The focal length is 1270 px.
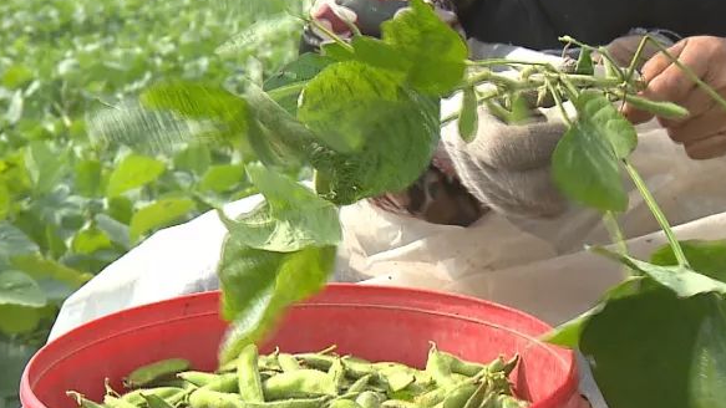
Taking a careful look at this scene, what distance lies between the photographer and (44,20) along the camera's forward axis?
8035 mm

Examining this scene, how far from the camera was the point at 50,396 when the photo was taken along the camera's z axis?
107 centimetres

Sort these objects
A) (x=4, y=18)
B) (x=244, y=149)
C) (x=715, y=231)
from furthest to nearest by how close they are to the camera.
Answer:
1. (x=4, y=18)
2. (x=715, y=231)
3. (x=244, y=149)

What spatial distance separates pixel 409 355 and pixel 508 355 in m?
0.12

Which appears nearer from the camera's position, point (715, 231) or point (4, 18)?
point (715, 231)

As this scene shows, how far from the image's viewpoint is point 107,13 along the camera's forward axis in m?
8.68

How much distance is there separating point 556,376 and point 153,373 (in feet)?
1.19

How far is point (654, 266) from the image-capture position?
87 centimetres

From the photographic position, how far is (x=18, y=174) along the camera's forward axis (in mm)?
2284

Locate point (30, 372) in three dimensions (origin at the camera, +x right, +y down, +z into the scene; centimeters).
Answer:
(-27, 13, 102)

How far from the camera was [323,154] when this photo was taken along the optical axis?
850mm

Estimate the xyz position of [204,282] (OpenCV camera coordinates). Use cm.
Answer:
(-17, 9, 139)

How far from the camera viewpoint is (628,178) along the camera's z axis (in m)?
1.40

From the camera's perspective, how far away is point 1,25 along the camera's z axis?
25.0 ft

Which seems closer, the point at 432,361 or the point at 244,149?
the point at 244,149

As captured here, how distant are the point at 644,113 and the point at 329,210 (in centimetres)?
44

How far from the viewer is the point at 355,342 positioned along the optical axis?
123 cm

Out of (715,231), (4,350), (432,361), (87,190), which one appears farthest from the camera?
(87,190)

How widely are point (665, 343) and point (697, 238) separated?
1.33 feet

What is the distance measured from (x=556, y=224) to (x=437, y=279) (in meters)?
0.15

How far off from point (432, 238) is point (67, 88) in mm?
2902

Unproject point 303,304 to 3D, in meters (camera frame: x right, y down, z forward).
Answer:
(-0.06, 0.10, 1.21)

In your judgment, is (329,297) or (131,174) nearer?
(329,297)
